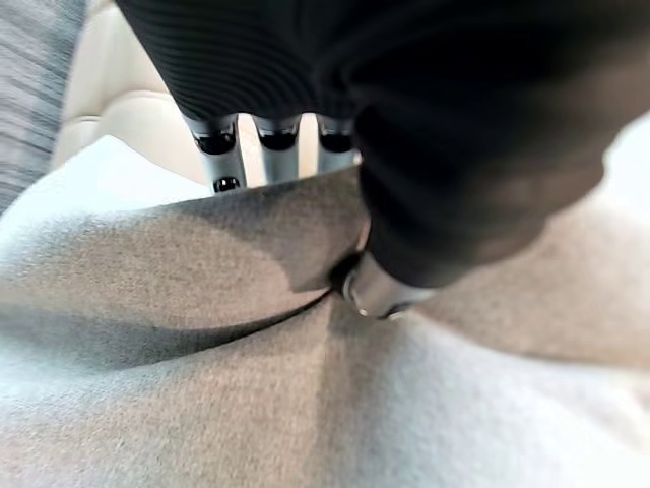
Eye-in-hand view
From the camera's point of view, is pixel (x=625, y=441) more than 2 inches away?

Yes.

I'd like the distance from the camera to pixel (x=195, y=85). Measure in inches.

Roughly 3.2 inches.

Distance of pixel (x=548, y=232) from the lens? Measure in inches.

Roughly 5.1 inches.

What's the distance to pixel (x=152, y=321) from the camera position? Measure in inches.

Roughly 4.0 inches.

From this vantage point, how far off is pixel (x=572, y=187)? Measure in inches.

Roughly 2.2 inches.

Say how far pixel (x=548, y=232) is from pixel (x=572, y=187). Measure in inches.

Roughly 3.5 inches.

